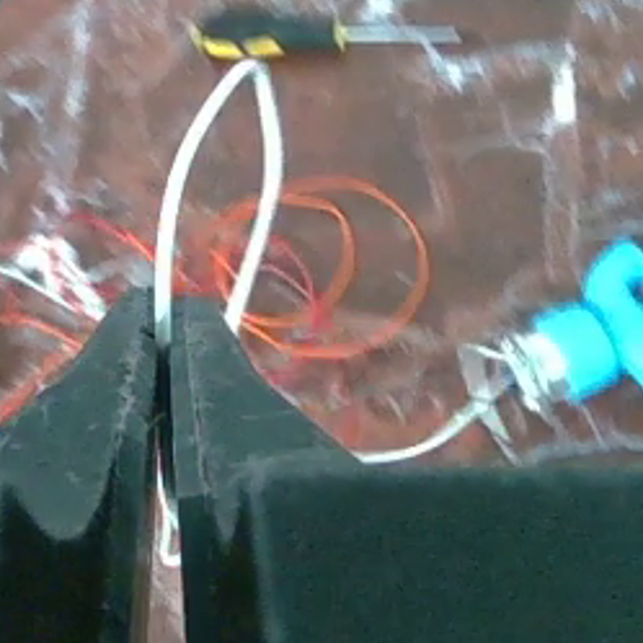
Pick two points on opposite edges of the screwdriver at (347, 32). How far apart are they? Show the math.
Real span ≈ 14.4 cm
Opposite edges: (194, 32), (458, 32)
Span in pixels = 458 − 194 = 264 px
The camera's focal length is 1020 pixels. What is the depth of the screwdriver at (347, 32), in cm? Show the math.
Distance = focal length × real span ÷ span in pixels = 1020 × 14.4 ÷ 264 = 55.6 cm
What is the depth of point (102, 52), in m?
0.613
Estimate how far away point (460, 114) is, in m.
0.525
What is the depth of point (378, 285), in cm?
49.8
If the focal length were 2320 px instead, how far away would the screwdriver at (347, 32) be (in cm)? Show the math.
Distance = focal length × real span ÷ span in pixels = 2320 × 14.4 ÷ 264 = 126.5 cm
